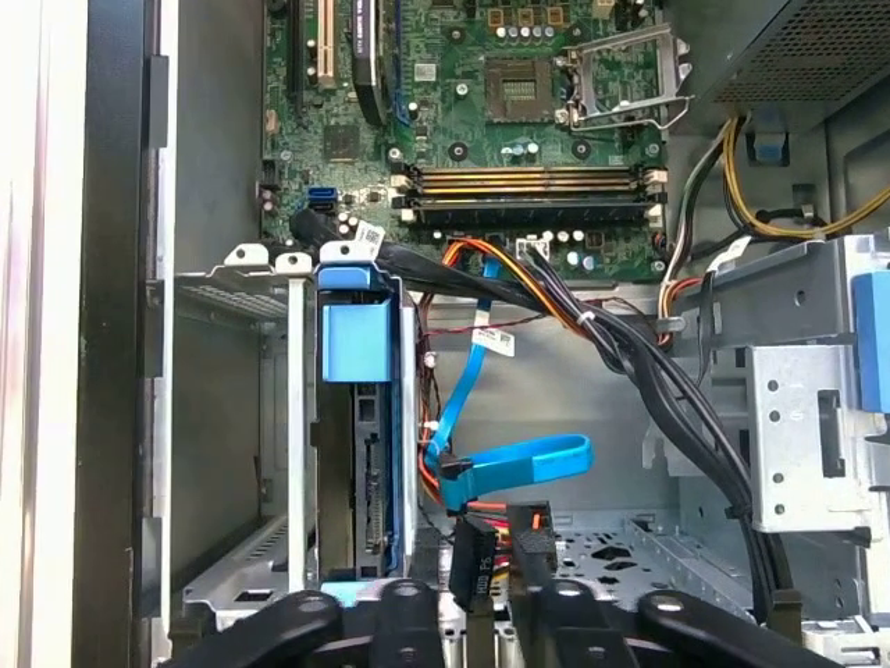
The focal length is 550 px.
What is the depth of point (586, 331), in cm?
27.4
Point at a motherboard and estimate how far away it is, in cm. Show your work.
Location: (424, 121)
Edges: (264, 141), (662, 141)
Apparent span = 662 − 264 = 398 px
Physical span ≈ 24.3 cm
Depth = focal length × physical span ÷ apparent span = 550 × 24.3 ÷ 398 = 33.6 cm
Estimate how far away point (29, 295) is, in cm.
35.1
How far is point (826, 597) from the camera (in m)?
0.195
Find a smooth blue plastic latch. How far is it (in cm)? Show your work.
Location: (869, 285)
Edges: (871, 273), (871, 411)
Apparent span = 411 − 273 = 138 px
Physical span ≈ 4.4 cm
Depth = focal length × physical span ÷ apparent span = 550 × 4.4 ÷ 138 = 17.5 cm
